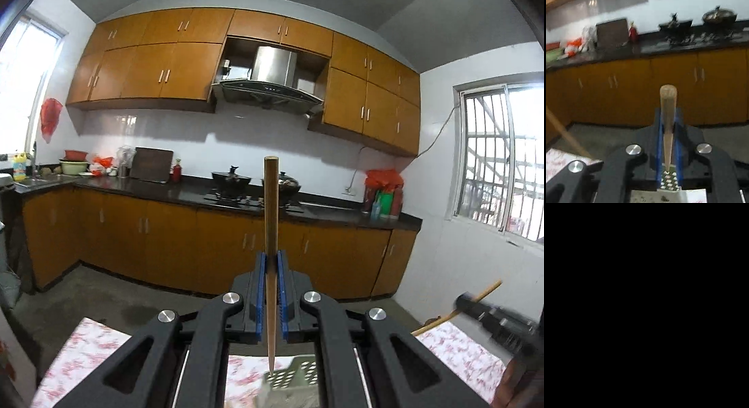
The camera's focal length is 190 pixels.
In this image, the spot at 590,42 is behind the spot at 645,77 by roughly 56 centimetres.
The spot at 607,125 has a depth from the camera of 204 centimetres.
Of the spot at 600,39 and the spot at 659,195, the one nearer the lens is the spot at 659,195.
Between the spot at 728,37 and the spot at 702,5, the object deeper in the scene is the spot at 702,5.
